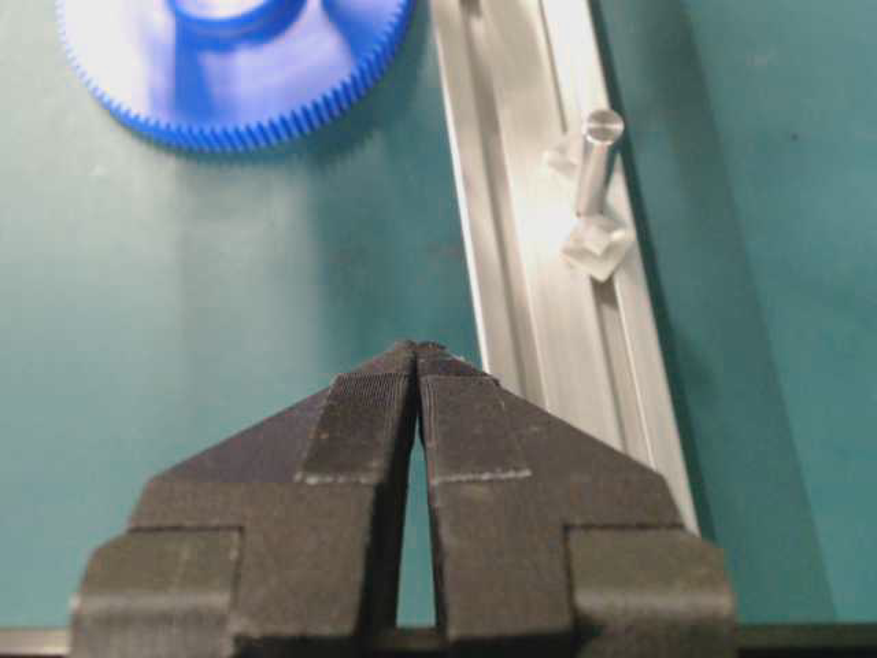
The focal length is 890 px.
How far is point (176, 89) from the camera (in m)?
0.358
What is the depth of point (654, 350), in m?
0.304
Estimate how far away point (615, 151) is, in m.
0.269
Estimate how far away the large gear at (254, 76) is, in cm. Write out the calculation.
Real size ~ 12.7 cm
Edges: (80, 76), (380, 76)
Apparent size = 380 - 80 = 300 px
Distance from the camera = focal length * real size / apparent size = 890 * 12.7 / 300 = 37.7 cm
